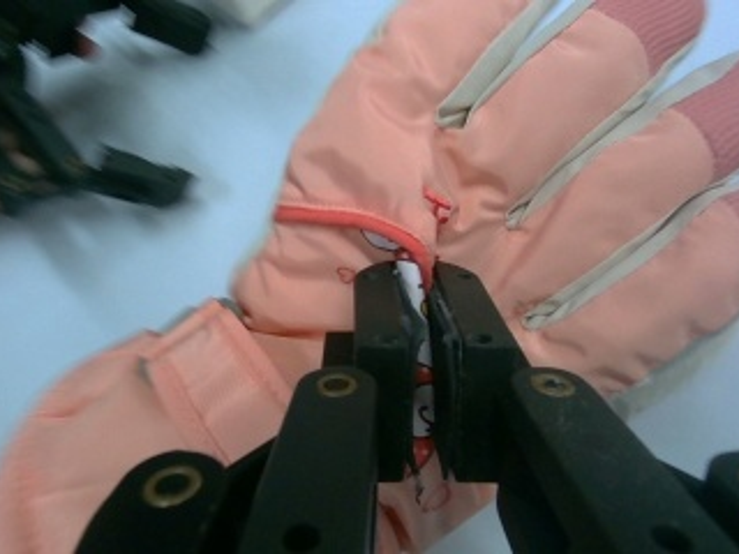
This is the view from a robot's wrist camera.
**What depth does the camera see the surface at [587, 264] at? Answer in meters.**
That's 0.122 meters.

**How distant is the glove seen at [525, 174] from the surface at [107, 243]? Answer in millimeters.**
About 197 millimeters apart.

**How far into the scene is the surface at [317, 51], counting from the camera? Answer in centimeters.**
I'd estimate 25.6 centimeters.

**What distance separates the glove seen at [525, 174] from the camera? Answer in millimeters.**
Looks like 125 millimeters.

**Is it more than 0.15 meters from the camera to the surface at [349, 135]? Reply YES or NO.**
NO

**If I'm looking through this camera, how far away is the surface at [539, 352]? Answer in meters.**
The depth is 0.116 meters.

